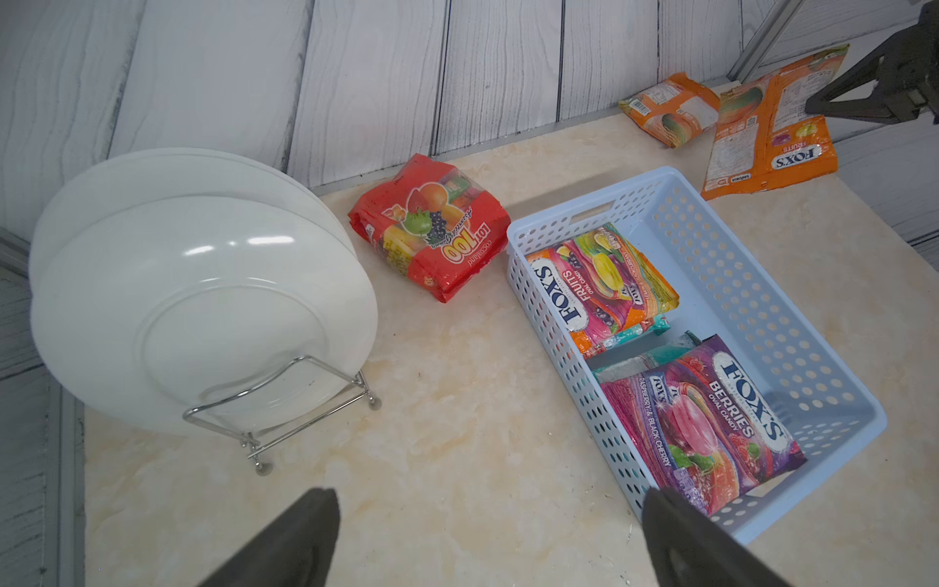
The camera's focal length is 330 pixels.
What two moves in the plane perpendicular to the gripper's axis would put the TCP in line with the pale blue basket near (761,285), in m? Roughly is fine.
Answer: Right by 0.31 m; down by 0.05 m
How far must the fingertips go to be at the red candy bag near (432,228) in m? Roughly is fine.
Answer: 0.33 m
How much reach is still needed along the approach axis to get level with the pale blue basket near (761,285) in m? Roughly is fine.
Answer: 0.28 m
